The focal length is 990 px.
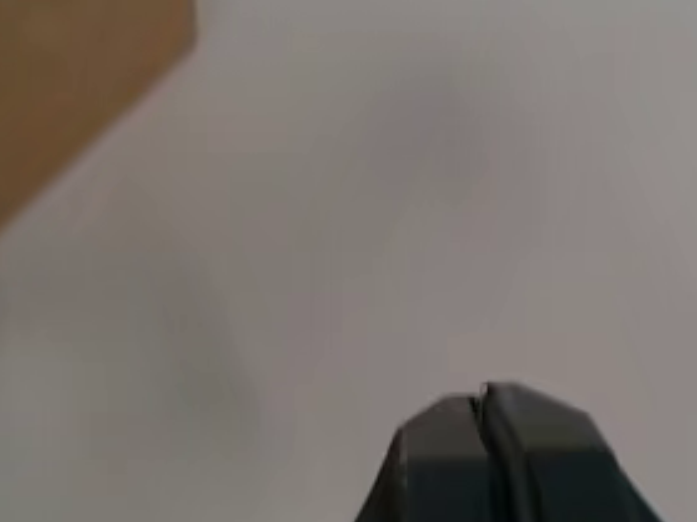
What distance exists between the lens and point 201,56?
10.14 inches

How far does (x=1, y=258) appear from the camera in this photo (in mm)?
209

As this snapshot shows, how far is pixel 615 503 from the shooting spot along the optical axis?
2.66 inches

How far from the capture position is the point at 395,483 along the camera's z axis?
0.073m

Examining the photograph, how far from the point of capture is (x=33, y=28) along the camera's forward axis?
19.5 cm

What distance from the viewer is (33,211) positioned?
218mm

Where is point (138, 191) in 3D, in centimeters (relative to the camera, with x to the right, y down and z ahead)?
(-4.6, -1.5, 22.4)

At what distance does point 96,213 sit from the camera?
21.9 centimetres

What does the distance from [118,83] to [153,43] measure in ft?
0.046

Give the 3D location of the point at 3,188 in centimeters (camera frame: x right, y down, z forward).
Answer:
(-6.8, -1.4, 20.4)

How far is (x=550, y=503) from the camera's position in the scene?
0.067 m

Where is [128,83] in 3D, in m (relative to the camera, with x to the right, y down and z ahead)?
(-0.049, -0.039, 0.231)

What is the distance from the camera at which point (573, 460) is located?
71mm
